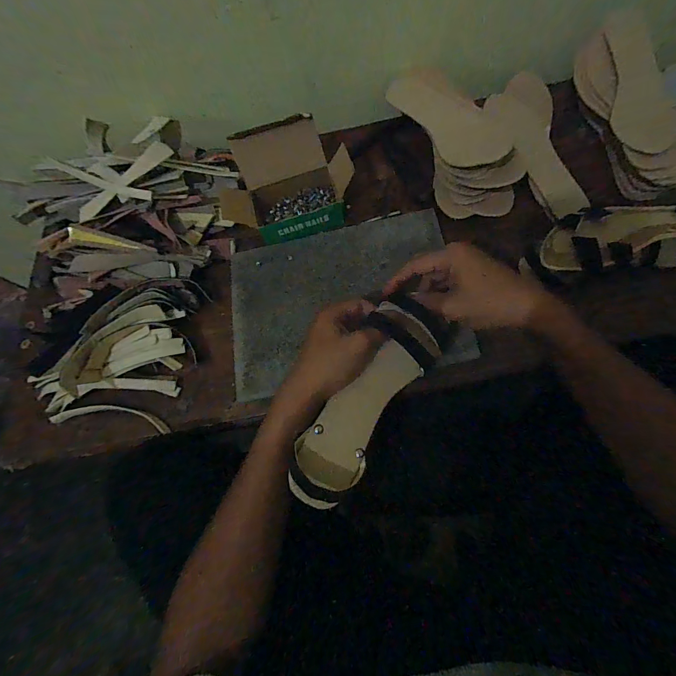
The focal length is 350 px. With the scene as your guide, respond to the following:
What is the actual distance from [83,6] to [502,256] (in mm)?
629

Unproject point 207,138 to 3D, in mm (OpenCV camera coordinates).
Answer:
(-212, -331, 586)

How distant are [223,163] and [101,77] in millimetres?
191

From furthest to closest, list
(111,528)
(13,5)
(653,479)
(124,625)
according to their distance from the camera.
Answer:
(13,5) > (111,528) > (124,625) > (653,479)

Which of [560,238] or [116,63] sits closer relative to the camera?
[560,238]

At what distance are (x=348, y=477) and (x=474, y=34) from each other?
2.044 ft

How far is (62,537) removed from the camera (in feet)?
1.17

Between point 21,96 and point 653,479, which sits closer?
point 653,479

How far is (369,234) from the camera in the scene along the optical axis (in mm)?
488

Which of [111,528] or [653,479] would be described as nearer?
[653,479]

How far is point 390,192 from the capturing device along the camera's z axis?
1.678 feet

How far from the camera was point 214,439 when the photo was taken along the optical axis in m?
0.45

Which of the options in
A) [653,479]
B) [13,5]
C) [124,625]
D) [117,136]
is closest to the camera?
[653,479]

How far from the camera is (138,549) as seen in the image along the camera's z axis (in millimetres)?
381

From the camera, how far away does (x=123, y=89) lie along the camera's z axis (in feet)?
1.71

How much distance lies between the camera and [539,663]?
0.29 m

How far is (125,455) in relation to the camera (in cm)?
43.6

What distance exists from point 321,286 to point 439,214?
0.629ft

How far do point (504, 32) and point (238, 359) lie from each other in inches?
23.32

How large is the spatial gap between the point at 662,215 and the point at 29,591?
712 mm

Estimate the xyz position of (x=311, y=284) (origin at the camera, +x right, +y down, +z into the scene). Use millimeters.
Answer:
(-32, -72, 468)

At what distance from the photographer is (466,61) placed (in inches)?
19.88

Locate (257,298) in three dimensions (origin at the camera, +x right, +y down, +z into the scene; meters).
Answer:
(-0.103, -0.054, 0.475)
